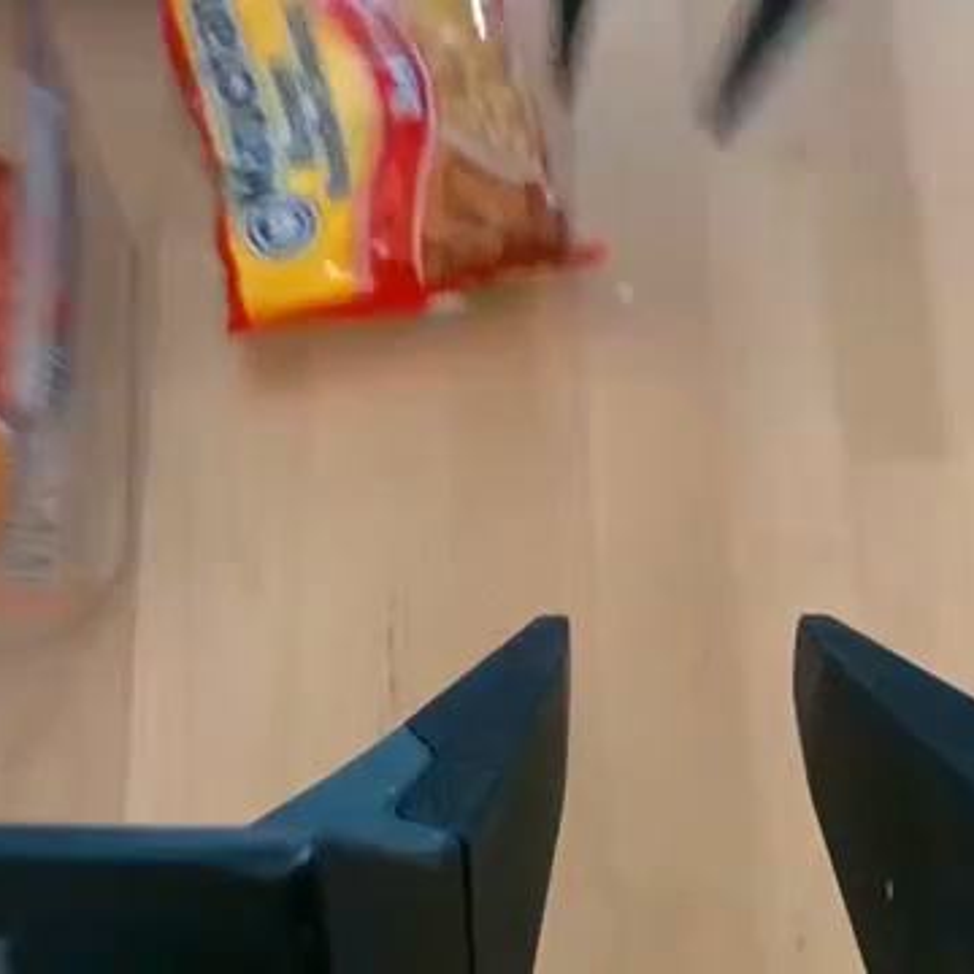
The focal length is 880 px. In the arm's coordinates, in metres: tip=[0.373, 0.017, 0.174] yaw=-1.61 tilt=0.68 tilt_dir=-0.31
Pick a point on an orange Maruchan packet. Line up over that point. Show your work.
Orange Maruchan packet: at (358, 98)
Spot straight below the gripper: (510, 723)
Offset right in the image ≈ -0.059 m
Offset up in the image ≈ 0.187 m
Image right, in the arm's axes = (cos(yaw), sin(yaw)) = (cos(-1.61), sin(-1.61)) = (-0.039, -0.999)
Image up, in the arm's axes = (-sin(yaw), cos(yaw)) = (0.999, -0.039)
Move = offset right × image right + offset up × image up = -0.059 × (-0.039, -0.999) + 0.187 × (0.999, -0.039) = (0.189, 0.052) m
New position = tip + move = (0.373, 0.017) + (0.189, 0.052) = (0.562, 0.069) m
Distance to move = √(0.189² + 0.052²) = 0.196 m
Lined up before the move (within 0.02 m)? 0.196 ≥ 0.02, so no
